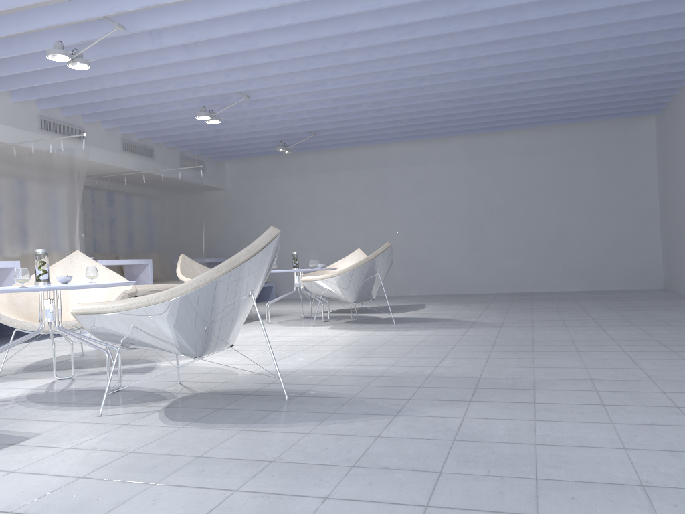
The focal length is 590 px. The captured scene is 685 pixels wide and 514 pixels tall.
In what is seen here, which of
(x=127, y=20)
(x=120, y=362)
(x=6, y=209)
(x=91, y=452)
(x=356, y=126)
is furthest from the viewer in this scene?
(x=356, y=126)

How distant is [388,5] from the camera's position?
14.3 feet

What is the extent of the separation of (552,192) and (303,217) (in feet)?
13.4

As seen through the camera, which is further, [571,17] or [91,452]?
[571,17]

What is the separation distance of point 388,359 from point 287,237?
23.2ft

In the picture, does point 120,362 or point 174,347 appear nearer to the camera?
point 174,347

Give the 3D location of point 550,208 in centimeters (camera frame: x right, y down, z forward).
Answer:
(318, -74, 908)

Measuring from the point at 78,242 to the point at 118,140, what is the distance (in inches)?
98.5

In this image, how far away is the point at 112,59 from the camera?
217 inches

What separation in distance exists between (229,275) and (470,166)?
763cm

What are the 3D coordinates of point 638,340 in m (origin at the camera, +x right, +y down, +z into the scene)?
(1.90, 0.54, 3.80)

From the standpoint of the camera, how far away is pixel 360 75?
246 inches

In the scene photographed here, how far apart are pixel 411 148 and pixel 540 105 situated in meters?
2.50

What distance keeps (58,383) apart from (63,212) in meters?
3.22

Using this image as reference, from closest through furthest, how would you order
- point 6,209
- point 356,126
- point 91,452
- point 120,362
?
point 91,452, point 120,362, point 6,209, point 356,126

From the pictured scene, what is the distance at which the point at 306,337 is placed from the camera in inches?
187

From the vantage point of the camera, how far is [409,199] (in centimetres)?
974

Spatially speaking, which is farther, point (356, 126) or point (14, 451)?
point (356, 126)

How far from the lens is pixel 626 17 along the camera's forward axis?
4.84 m

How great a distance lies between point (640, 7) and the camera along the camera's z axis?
4804mm

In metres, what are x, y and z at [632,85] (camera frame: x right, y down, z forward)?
(3.30, -1.95, 6.75)

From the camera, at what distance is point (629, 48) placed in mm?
5784

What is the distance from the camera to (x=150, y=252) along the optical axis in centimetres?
826
